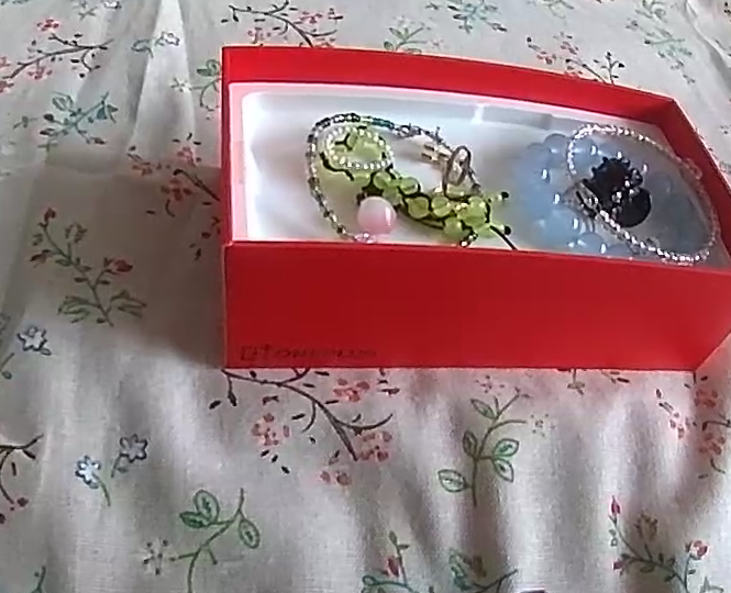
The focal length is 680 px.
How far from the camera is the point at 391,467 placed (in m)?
0.195

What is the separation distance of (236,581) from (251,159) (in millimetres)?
123

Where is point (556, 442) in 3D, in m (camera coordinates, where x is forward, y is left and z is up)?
(0.209, -0.063, -0.044)

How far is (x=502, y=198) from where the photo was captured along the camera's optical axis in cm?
22.0

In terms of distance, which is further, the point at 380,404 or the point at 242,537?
the point at 380,404

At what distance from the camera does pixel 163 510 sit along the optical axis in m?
0.173

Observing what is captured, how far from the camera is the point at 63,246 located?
21.1 centimetres

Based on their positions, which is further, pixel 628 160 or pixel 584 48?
pixel 584 48

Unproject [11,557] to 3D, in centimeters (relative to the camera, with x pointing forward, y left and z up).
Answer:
(15.6, 9.6, -7.0)

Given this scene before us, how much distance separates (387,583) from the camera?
175mm

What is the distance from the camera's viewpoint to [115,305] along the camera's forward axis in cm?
20.6

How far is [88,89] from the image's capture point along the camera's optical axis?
265 millimetres

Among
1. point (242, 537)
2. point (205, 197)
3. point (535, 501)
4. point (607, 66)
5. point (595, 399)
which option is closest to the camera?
point (242, 537)

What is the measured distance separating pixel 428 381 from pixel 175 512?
0.088 metres

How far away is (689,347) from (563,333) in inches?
2.27

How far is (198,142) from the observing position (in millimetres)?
260

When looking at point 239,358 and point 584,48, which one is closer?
point 239,358

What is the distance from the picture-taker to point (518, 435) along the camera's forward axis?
20.8 centimetres

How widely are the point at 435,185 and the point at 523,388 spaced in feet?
0.235

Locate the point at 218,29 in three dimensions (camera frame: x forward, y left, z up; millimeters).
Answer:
(301, 64, 130)

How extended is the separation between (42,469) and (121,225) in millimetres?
92

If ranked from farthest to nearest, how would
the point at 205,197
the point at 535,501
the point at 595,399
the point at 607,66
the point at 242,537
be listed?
the point at 607,66 > the point at 205,197 > the point at 595,399 > the point at 535,501 > the point at 242,537

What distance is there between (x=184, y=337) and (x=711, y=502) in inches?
7.33
